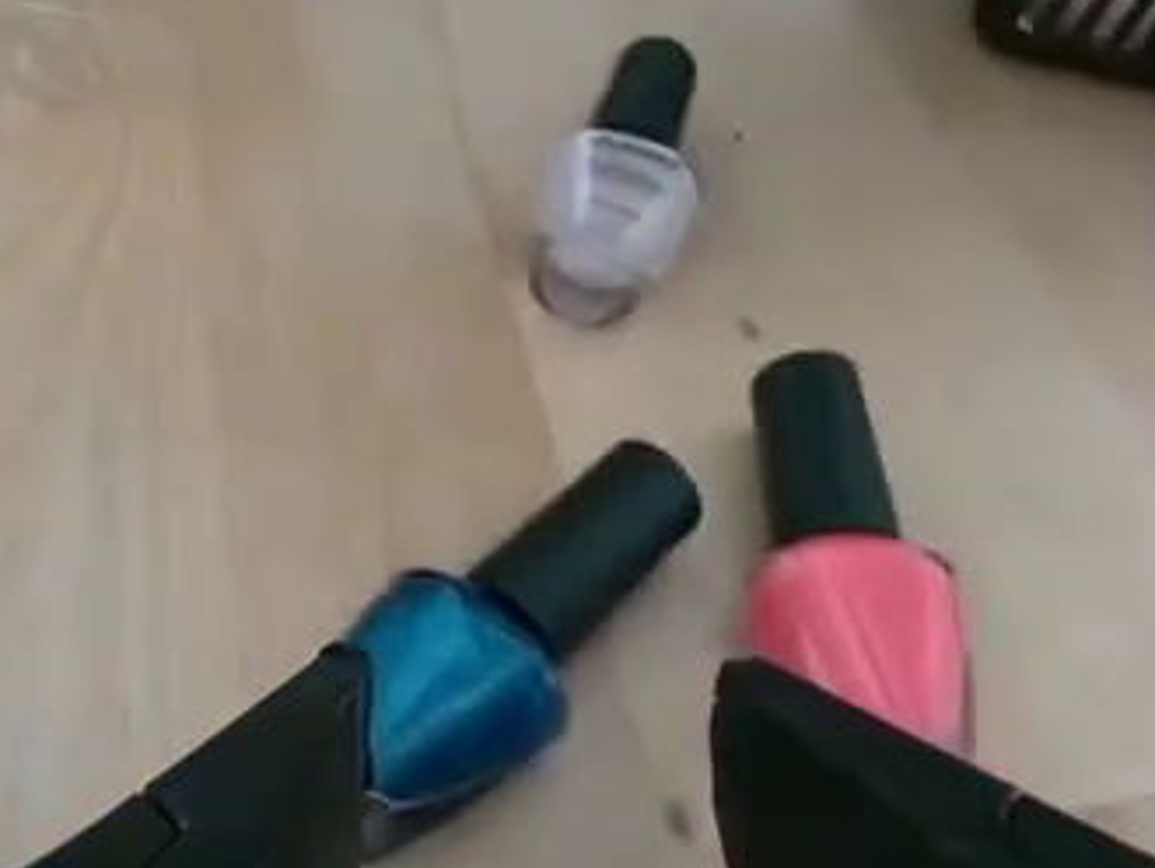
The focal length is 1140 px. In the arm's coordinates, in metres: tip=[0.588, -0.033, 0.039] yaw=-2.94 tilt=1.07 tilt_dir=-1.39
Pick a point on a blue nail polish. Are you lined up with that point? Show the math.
Blue nail polish: at (460, 670)
Going straight down, the gripper lands at: (516, 787)
Error right in the picture ≈ -0.006 m
Error up in the picture ≈ 0.009 m
Picture right, in the arm's axes = (cos(yaw), sin(yaw)) = (cos(-2.94), sin(-2.94)) = (-0.980, -0.200)
Picture up, in the arm's axes = (-sin(yaw), cos(yaw)) = (0.200, -0.980)
Move = error right * picture right + error up * picture up = -0.006 * (-0.980, -0.200) + 0.009 * (0.200, -0.980) = (0.008, -0.008) m
Target = tip + move = (0.588, -0.033) + (0.008, -0.008) = (0.596, -0.041) m
Length of the move = sqrt(0.008^2 + (-0.008)^2) = 0.011 m
Lined up (within 0.02 m)? 0.011 < 0.02, so yes
